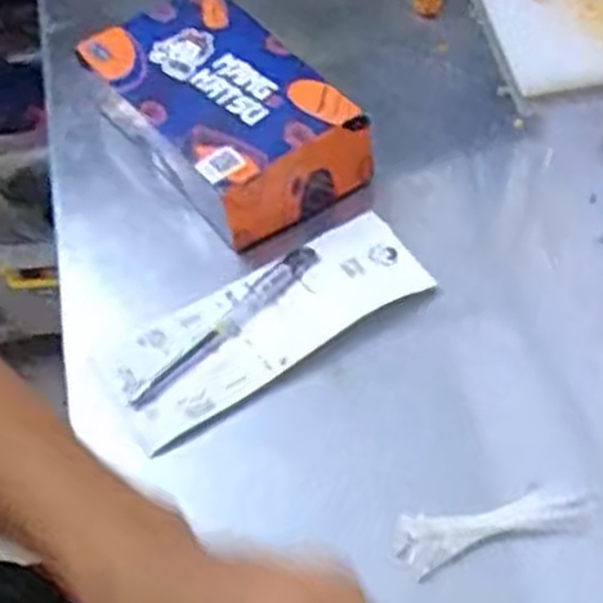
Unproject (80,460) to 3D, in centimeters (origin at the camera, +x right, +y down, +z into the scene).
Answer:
(-8.6, 6.2, 40.8)

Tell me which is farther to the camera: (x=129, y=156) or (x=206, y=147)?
(x=129, y=156)

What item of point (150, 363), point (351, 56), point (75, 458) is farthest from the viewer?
point (351, 56)

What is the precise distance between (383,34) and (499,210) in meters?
0.199

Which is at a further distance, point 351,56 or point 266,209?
point 351,56

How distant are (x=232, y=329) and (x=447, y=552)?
189mm

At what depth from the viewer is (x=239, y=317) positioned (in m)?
0.626

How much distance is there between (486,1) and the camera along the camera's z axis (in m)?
0.770

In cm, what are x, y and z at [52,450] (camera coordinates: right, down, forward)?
(-9.6, 5.8, 40.5)

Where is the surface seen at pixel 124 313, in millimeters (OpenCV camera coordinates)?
(-108, 8, 638)

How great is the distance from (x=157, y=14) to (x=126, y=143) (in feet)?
0.293

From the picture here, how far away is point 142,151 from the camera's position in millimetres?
710

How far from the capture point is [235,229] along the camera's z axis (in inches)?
26.01

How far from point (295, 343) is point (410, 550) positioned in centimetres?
14.5

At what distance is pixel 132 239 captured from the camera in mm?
676

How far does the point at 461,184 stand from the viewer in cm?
71.7

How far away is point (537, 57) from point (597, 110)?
0.203 ft

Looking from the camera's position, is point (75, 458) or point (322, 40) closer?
point (75, 458)

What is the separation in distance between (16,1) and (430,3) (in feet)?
2.162

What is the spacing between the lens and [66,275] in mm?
658

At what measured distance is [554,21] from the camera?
2.423 ft

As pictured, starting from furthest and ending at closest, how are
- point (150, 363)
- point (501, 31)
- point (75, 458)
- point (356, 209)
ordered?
point (501, 31) > point (356, 209) > point (150, 363) > point (75, 458)

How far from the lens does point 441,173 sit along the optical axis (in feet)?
2.389
